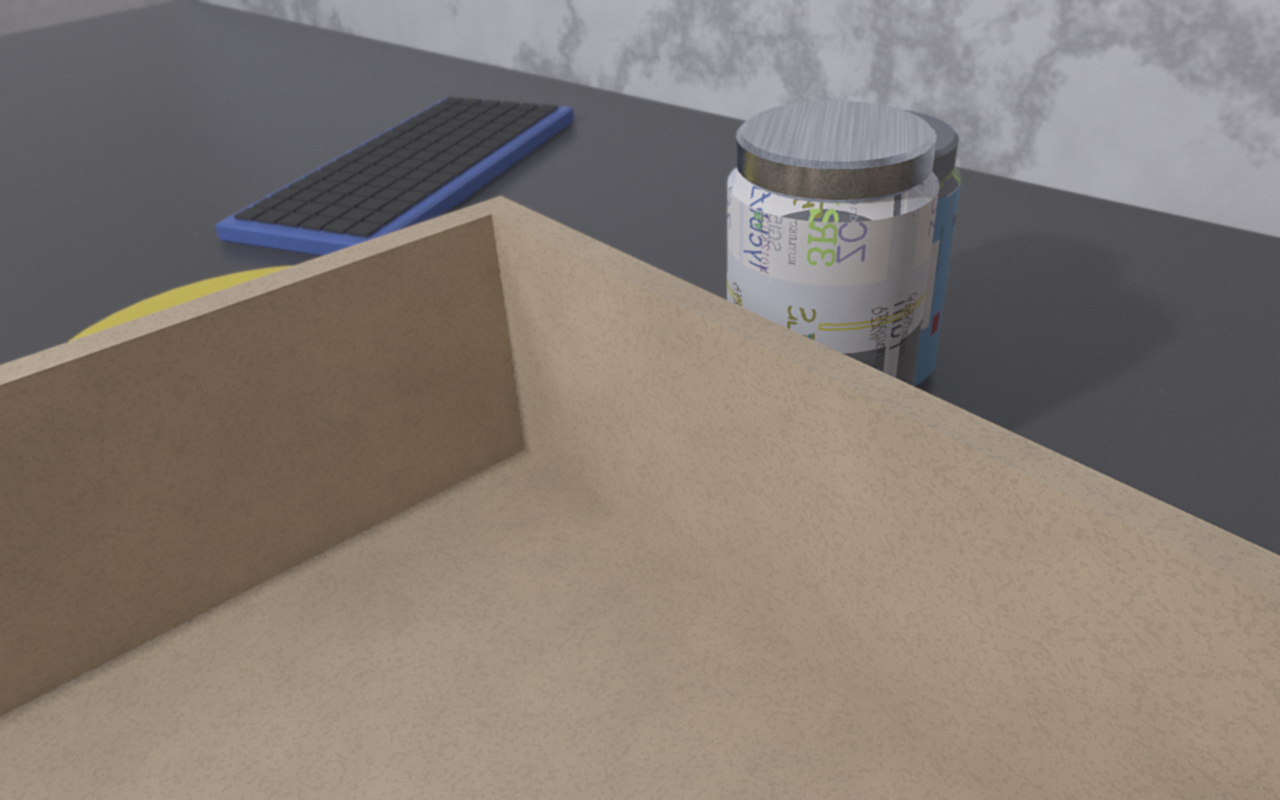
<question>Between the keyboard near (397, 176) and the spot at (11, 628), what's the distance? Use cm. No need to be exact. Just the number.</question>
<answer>46</answer>
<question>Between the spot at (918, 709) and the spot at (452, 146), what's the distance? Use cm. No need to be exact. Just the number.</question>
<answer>61</answer>
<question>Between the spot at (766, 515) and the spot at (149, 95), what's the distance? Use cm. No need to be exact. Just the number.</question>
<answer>94</answer>
